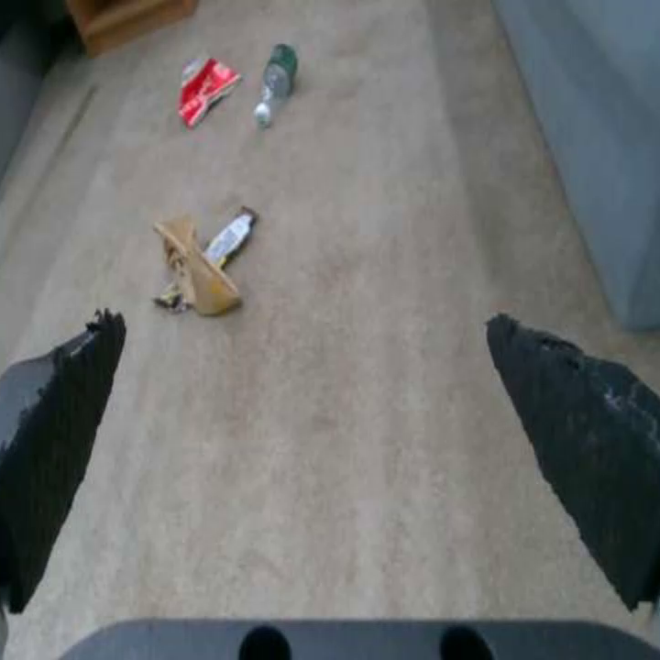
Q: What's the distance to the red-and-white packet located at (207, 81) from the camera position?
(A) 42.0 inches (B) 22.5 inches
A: (A) 42.0 inches
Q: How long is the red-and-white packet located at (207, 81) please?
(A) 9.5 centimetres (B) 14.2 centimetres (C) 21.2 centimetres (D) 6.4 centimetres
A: (B) 14.2 centimetres
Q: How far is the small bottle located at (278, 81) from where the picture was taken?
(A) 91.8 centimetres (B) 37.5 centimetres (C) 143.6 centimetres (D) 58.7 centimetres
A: (A) 91.8 centimetres
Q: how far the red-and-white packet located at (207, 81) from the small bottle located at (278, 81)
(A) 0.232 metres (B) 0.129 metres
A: (A) 0.232 metres
